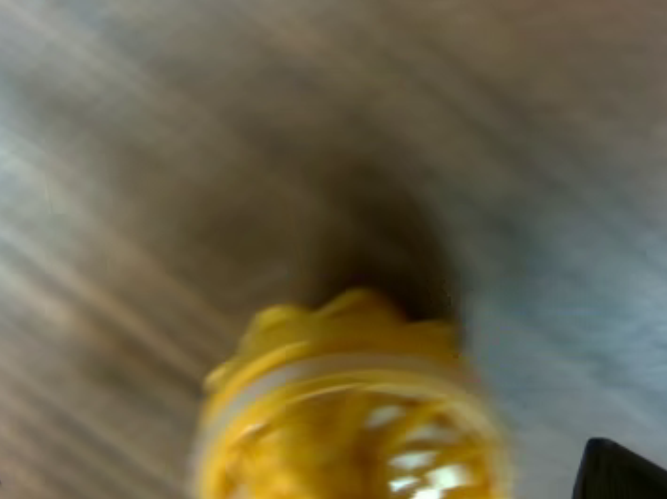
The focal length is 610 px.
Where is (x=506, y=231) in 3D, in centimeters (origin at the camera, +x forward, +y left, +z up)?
(10.5, -2.9, 0.3)

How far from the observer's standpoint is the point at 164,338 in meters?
0.109

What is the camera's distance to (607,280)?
0.111 m

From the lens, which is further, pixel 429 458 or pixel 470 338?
pixel 470 338

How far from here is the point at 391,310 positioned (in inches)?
4.22

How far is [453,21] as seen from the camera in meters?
0.091

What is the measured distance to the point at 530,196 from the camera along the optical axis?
0.338ft

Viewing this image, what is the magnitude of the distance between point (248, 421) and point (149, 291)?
31mm

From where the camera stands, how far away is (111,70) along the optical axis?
9.0 cm

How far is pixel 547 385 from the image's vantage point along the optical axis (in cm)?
11.9

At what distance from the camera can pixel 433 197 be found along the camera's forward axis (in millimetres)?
102

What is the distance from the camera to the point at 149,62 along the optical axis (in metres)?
0.090

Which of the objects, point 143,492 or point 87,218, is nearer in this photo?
point 87,218

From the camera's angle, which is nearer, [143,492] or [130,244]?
[130,244]

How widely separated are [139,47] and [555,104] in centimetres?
6.4

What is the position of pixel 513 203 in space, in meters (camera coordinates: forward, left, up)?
(0.103, -0.030, 0.008)

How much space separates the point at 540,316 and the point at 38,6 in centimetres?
9.7

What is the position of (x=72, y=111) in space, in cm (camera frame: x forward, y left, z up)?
(9.2, 4.0, 2.1)

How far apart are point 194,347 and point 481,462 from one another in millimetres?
53

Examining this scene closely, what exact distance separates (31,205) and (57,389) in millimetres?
37

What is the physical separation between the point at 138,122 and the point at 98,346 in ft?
0.140
